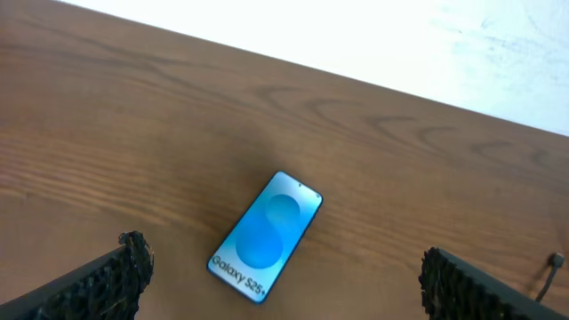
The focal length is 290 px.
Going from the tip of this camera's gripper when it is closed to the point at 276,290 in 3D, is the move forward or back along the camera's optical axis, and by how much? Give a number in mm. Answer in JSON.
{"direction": "forward", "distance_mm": 224}

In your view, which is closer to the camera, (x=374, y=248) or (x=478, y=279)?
(x=478, y=279)

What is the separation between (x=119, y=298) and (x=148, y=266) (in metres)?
0.018

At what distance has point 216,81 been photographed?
0.472 meters

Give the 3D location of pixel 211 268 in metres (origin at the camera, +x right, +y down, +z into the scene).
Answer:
(-0.081, 0.116, 0.309)

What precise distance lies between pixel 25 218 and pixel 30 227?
1.3cm

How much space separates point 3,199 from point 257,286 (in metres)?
0.288

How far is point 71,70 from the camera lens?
421mm

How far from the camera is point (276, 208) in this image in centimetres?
36.4

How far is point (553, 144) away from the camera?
585 mm

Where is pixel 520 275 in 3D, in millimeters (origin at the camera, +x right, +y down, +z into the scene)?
(326, 160, 399)

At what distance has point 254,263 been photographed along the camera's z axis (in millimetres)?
321

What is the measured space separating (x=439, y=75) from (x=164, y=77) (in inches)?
18.69

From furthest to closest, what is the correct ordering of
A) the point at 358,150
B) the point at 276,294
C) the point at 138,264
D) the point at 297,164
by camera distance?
the point at 358,150 > the point at 297,164 > the point at 276,294 > the point at 138,264

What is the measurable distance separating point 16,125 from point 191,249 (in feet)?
0.892

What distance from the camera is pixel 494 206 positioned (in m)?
0.457

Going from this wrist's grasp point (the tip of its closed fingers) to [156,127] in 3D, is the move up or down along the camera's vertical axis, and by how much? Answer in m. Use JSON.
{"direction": "up", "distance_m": 0.079}

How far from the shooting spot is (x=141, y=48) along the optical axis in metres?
0.476

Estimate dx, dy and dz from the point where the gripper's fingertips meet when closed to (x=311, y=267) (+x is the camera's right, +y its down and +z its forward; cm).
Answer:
(3.0, 9.3, 24.7)

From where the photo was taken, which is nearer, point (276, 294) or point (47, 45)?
point (276, 294)

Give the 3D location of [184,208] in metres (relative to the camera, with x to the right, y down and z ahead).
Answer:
(-0.123, 0.058, 0.346)

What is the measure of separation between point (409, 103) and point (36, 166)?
22.89 inches

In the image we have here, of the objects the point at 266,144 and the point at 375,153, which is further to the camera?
the point at 375,153

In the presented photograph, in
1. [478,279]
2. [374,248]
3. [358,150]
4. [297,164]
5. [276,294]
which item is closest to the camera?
[478,279]

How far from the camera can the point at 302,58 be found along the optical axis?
0.527 meters

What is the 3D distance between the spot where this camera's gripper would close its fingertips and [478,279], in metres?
0.055

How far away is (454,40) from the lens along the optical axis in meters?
0.467
